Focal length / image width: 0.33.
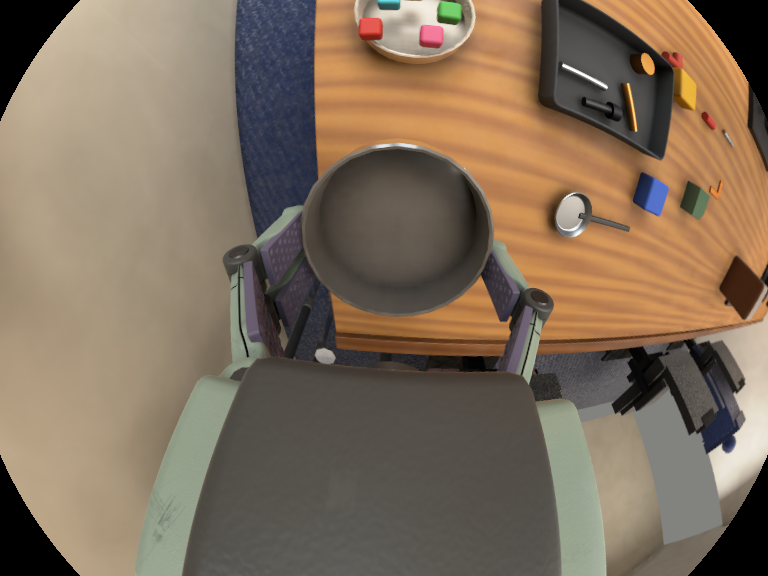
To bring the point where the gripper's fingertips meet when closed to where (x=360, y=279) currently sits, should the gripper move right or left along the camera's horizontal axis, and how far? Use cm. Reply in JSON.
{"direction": "left", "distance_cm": 2.1}

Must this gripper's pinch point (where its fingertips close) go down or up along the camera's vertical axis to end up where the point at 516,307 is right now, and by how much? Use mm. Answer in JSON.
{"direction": "down", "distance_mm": 27}

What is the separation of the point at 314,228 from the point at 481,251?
91 millimetres

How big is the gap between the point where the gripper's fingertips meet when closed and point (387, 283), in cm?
3.8

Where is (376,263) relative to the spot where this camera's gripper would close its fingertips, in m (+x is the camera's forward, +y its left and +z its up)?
(0.025, 0.011, -0.003)

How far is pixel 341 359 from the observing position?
1.679 meters

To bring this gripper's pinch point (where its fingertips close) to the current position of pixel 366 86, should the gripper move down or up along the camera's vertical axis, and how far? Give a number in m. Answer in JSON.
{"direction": "up", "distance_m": 0.163}

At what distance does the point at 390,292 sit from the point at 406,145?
0.310 ft

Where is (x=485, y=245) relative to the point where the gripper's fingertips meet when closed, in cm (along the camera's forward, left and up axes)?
(-1.1, -4.5, 0.4)

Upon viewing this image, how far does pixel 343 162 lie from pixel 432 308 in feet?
0.300

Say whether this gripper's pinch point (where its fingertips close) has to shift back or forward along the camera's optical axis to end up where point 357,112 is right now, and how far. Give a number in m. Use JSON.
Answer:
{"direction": "forward", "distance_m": 0.061}

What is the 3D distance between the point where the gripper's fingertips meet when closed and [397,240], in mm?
17

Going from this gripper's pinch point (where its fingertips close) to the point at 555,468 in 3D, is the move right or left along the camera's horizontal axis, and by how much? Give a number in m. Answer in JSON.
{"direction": "right", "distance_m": 0.024}

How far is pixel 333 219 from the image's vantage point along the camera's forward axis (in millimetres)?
140

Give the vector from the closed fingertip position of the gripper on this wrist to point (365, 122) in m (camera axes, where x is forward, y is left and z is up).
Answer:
(0.066, 0.023, 0.135)

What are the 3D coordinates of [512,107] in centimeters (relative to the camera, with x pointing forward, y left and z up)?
(17.3, -12.1, 16.9)

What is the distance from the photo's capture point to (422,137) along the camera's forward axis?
204 millimetres

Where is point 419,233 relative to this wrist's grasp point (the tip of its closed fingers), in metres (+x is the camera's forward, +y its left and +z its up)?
(0.010, -0.014, 0.013)

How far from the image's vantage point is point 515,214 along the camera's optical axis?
9.49 inches

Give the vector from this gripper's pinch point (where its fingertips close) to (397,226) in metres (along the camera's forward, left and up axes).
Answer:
(0.009, -0.001, 0.017)
